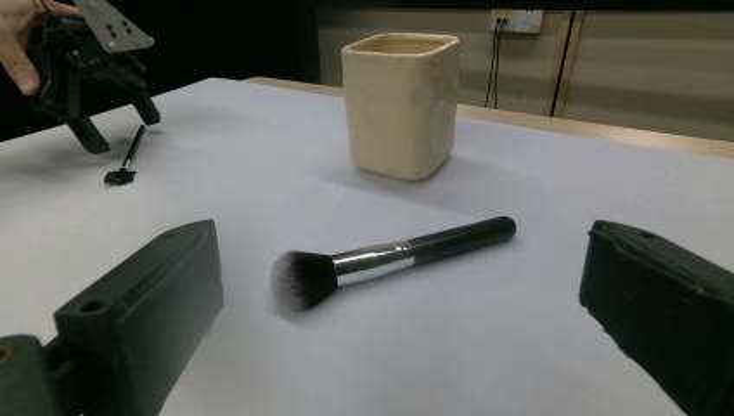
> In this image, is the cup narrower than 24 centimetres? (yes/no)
Yes
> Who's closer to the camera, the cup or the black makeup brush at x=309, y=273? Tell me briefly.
The nearer one is the black makeup brush.
